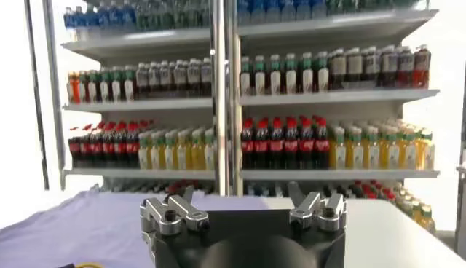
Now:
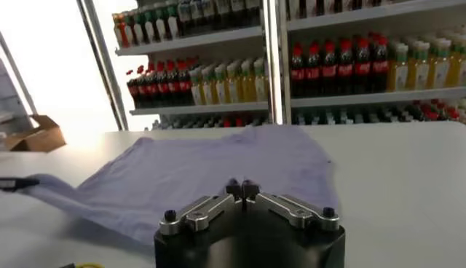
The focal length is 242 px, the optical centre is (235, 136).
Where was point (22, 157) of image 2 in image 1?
out of view
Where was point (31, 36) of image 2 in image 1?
out of view
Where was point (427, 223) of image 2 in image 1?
out of view
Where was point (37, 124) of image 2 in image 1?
out of view
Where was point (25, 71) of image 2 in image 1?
out of view
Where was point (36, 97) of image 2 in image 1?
out of view
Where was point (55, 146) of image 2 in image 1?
out of view
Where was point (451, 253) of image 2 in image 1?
out of view
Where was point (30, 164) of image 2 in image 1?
out of view
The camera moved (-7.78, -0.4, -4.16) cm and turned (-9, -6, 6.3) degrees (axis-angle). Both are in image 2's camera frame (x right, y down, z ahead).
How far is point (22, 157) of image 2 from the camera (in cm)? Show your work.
Same point in image 1: out of view, so can't triangulate
Estimated depth ~ 81.4 cm
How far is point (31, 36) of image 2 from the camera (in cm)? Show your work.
Same point in image 1: out of view, so can't triangulate
Estimated depth ~ 230.4 cm
